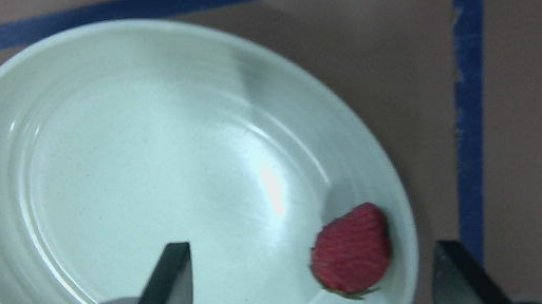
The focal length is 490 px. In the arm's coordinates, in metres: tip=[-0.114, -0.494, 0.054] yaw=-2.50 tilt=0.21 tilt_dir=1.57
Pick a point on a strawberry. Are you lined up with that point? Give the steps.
Strawberry: pixel (351, 250)
Going straight down, the gripper lands at: (321, 196)
Error right in the picture ≈ 0.013 m
Error up in the picture ≈ -0.016 m
Picture right, in the arm's axes = (cos(yaw), sin(yaw)) = (cos(-2.50), sin(-2.50)) = (-0.801, -0.598)
Picture up, in the arm's axes = (-sin(yaw), cos(yaw)) = (0.598, -0.801)
Move = error right · picture right + error up · picture up = 0.013 · (-0.801, -0.598) + (-0.016) · (0.598, -0.801) = (-0.020, 0.005) m
Goal = tip + move = (-0.114, -0.494) + (-0.020, 0.005) = (-0.134, -0.489) m
Length of the move = √((-0.020)² + 0.005²) = 0.021 m
Lined up (within 0.02 m)? 0.021 ≥ 0.02, so no
